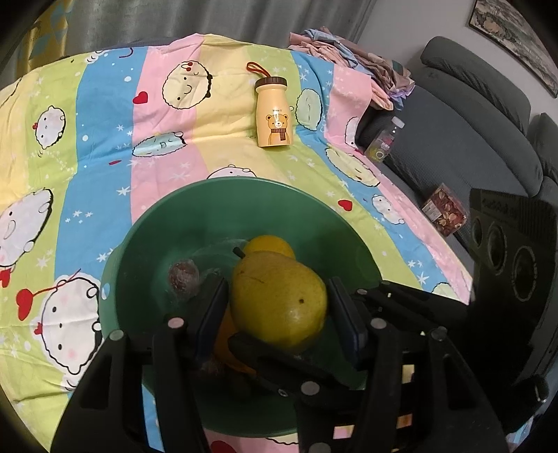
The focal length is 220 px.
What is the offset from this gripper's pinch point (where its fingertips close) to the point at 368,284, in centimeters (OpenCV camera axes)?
(7.9, 1.6, 4.3)

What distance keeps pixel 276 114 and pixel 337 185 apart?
17.5 cm

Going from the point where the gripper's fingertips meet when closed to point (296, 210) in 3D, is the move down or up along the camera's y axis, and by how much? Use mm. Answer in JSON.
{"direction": "up", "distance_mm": 52}

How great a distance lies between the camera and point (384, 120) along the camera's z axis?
567 millimetres

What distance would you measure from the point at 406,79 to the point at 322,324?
0.809 meters

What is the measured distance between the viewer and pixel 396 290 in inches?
5.26

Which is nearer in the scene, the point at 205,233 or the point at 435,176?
the point at 205,233

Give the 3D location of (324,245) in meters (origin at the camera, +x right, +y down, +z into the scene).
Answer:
(0.046, 0.018, 0.214)

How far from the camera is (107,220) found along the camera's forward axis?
0.202m

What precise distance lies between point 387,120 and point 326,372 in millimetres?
704

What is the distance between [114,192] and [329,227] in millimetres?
285

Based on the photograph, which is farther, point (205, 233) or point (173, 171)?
point (173, 171)

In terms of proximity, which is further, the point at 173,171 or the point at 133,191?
the point at 173,171

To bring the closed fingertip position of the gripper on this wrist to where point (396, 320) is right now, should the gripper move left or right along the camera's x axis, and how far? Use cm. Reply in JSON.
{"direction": "right", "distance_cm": 7.2}

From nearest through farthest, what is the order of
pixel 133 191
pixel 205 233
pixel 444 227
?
pixel 205 233, pixel 133 191, pixel 444 227

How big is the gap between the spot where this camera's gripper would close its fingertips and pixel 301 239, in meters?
0.100

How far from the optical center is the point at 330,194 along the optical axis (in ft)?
1.172

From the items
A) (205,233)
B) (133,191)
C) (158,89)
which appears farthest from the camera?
(158,89)

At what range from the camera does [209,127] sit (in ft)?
1.198

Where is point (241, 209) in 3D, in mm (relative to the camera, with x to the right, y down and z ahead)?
(-37, -18, 207)

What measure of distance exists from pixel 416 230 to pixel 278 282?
430 mm

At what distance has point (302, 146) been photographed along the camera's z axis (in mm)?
453

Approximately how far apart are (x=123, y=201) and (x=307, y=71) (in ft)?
1.595

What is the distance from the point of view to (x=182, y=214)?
0.560 ft

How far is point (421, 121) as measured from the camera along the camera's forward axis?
0.517 metres

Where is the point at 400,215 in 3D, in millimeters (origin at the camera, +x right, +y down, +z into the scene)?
(261, -27, 413)

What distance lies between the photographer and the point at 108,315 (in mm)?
86
